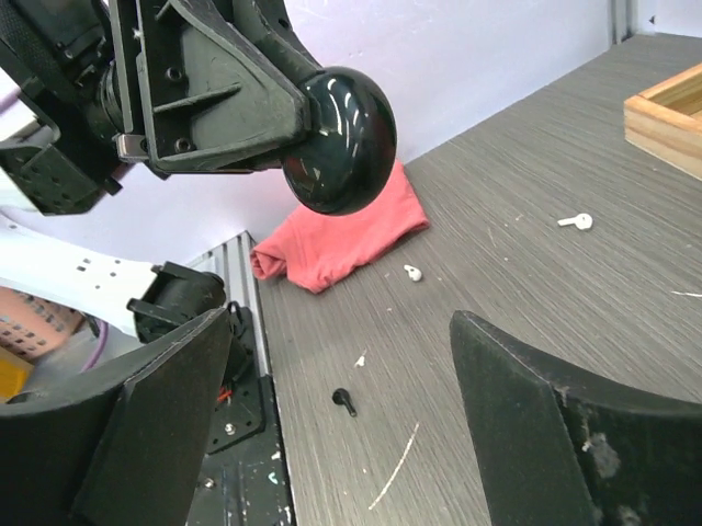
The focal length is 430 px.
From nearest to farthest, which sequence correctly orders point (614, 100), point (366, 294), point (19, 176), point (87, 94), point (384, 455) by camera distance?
point (87, 94), point (19, 176), point (384, 455), point (366, 294), point (614, 100)

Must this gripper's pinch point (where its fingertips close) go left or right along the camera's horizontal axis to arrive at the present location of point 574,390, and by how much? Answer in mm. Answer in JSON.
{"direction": "right", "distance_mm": 43}

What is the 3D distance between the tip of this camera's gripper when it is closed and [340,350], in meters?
0.33

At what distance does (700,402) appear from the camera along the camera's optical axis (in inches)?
11.43

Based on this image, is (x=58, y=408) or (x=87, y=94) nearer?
(x=58, y=408)

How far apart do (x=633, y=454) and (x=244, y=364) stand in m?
0.47

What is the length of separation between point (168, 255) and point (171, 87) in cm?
62.4

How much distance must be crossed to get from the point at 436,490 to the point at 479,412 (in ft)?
0.81

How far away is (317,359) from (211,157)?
0.34m

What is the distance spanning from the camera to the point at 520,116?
2.112 feet

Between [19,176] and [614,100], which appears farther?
[614,100]

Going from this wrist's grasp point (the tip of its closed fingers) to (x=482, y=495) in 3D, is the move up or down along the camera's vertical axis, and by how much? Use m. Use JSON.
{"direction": "down", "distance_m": 0.147}

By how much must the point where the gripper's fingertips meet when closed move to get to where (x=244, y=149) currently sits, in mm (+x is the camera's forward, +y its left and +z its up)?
(8, 35, 61)

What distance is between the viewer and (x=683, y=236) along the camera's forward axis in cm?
38.4

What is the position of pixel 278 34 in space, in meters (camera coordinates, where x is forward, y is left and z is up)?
(0.187, 0.029, 0.102)

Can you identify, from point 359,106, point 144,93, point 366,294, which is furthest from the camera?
point 366,294

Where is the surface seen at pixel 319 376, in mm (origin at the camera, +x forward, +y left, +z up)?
(454, 27, -114)

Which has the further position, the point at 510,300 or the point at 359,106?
the point at 510,300

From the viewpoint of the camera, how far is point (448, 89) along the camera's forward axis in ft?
2.31

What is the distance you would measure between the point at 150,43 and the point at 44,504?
0.562 ft

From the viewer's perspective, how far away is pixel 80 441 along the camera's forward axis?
0.07 metres

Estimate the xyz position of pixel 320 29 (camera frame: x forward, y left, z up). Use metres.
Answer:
(0.614, 0.035, 0.343)

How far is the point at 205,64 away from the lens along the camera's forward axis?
169 mm

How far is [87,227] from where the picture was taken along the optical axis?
693mm

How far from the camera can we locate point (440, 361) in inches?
15.87

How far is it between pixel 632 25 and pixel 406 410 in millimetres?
742

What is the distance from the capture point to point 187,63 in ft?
0.58
